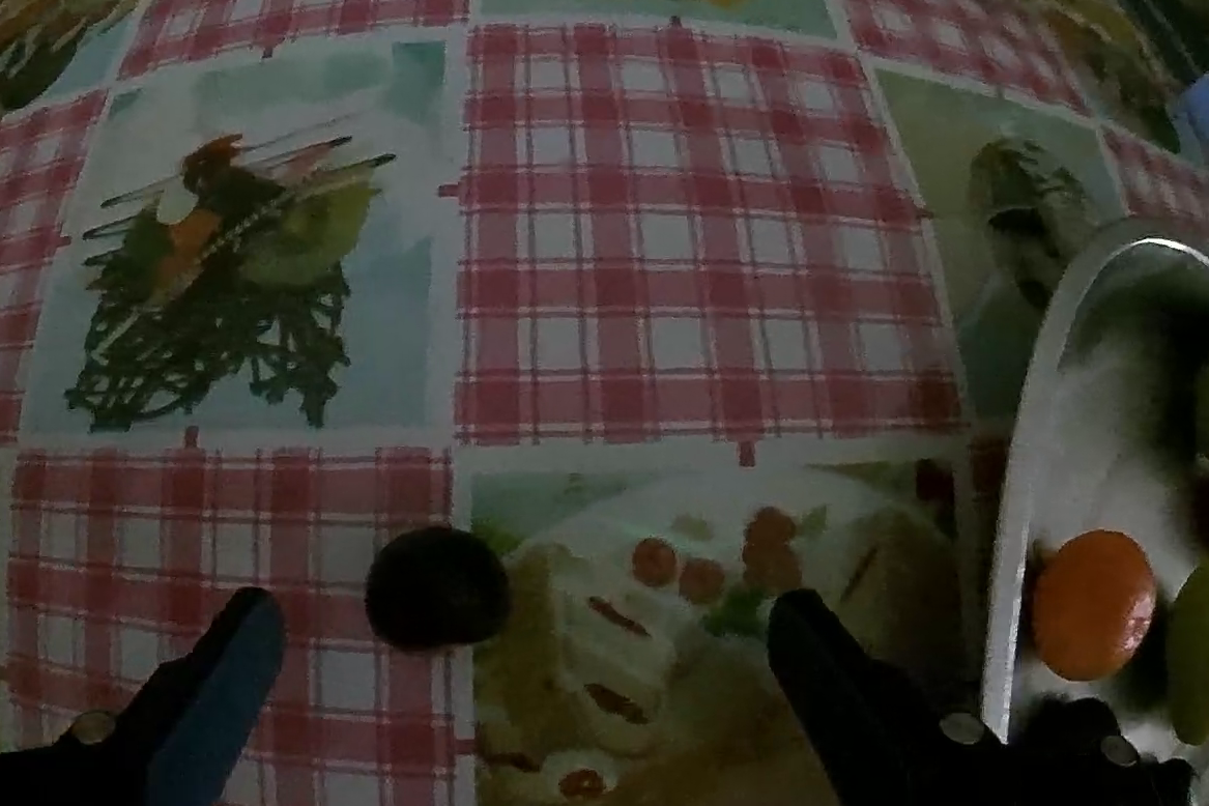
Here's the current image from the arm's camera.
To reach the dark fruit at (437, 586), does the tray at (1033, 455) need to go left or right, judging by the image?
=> Left.
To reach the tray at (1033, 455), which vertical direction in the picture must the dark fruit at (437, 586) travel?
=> Up.
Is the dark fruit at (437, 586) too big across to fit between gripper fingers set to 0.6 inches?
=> Yes.
